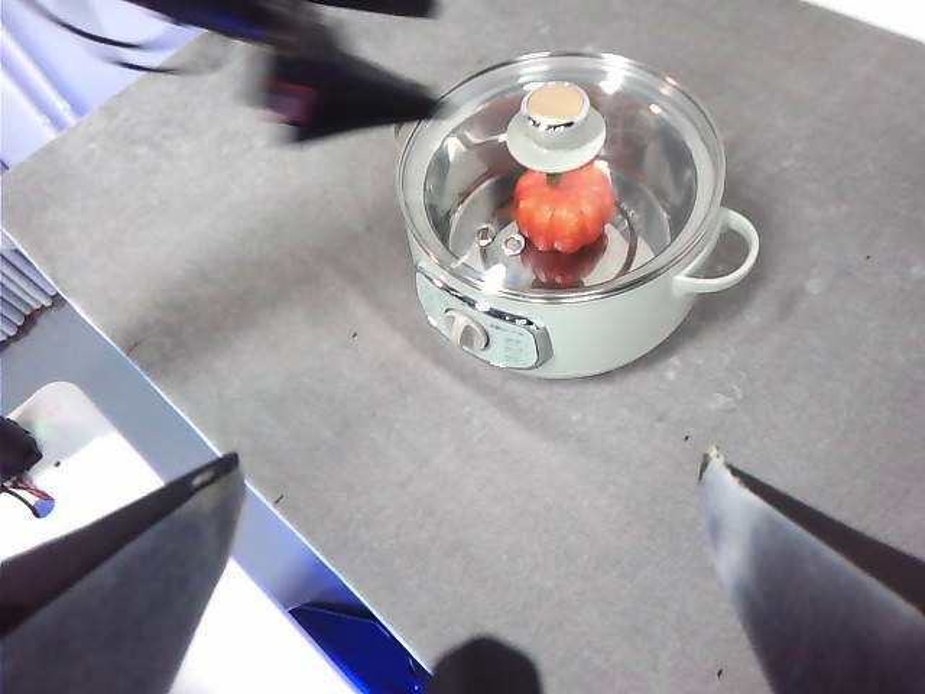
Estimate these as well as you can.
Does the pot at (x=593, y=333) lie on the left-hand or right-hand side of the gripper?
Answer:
Right, no doubt.
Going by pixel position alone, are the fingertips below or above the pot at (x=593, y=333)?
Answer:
In the image, the fingertips are below the pot at (x=593, y=333).
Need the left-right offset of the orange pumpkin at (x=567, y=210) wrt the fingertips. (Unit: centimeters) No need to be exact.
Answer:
Best guess: 7 cm right.
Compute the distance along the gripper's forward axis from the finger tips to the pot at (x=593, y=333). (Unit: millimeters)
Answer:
319 mm more.
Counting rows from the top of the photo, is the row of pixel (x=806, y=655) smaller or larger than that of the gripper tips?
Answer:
The row number is larger for pixel (x=806, y=655).
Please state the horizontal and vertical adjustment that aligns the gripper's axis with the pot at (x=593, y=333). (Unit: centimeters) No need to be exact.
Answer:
The gripper should go 9 cm right and 9 cm down.
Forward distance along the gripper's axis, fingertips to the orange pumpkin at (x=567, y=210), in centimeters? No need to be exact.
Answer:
It's 39 cm.
